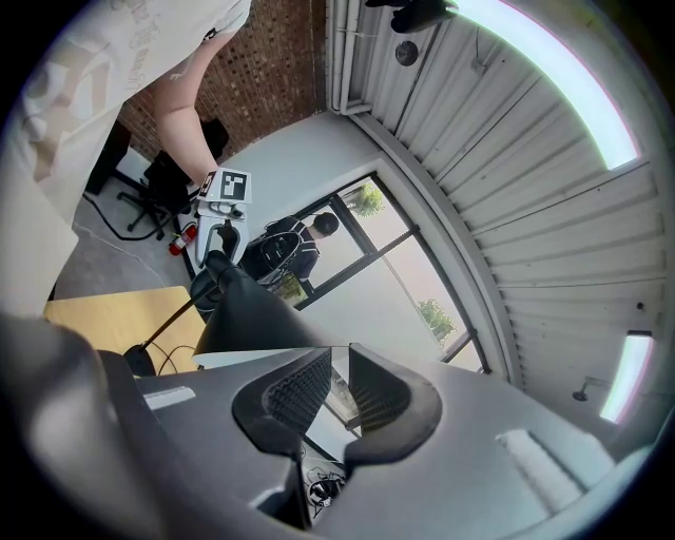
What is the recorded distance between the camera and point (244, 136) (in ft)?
4.847

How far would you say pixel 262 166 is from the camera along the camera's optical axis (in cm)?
163.0

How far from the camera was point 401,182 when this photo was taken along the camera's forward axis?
5.423 feet

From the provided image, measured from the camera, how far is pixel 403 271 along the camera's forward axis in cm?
188.3

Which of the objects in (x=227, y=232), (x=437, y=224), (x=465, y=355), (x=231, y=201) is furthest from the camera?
(x=465, y=355)

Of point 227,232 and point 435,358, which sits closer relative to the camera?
point 227,232

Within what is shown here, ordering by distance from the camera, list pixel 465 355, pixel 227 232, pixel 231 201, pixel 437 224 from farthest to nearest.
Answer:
pixel 465 355
pixel 437 224
pixel 227 232
pixel 231 201

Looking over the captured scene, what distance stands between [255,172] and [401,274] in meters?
2.169

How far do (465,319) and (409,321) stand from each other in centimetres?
90.0

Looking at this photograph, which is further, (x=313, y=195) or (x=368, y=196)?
(x=368, y=196)

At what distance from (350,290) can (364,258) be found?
0.396 metres

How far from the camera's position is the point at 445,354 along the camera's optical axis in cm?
177.0

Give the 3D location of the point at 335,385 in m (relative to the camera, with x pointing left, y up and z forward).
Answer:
(0.051, -1.484, 1.729)

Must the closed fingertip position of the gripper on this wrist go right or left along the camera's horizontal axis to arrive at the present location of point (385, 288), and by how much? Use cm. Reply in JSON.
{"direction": "right", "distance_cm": 54.6}

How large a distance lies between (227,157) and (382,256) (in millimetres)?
2400

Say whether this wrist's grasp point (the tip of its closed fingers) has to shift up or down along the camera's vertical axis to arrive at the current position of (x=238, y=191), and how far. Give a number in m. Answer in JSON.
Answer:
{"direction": "up", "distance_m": 0.202}

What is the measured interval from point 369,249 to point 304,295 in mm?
923

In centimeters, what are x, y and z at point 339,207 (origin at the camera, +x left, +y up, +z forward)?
(1.1, 73.2, 186.4)

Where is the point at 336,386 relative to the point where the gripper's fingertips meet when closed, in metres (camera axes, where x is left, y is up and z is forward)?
(0.031, -1.448, 1.622)

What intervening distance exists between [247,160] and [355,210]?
5.077 ft

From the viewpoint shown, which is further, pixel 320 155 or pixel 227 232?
pixel 320 155

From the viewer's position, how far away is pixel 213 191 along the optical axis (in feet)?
0.737

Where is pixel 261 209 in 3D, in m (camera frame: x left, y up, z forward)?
(0.863, 0.636, 1.581)

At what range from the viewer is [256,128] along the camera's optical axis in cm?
147.5

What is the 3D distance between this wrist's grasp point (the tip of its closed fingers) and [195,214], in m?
0.357

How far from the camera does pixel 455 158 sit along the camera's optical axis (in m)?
1.152

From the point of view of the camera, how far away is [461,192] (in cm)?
132.9
